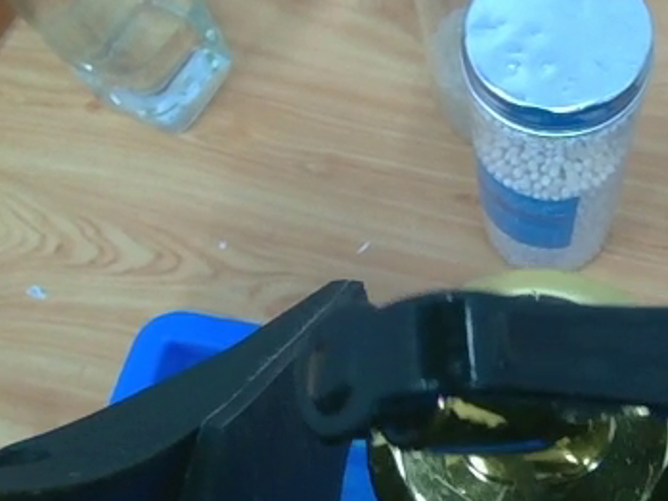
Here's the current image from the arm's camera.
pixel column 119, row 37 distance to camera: 14 inches
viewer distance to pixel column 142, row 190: 16 inches
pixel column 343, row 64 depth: 17 inches
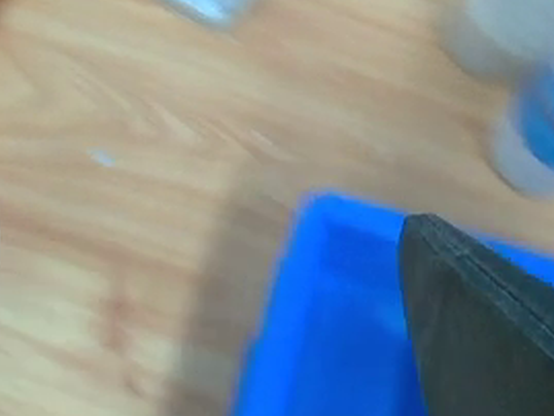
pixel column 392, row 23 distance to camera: 20 inches
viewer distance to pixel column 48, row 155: 17 inches
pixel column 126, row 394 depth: 16 inches
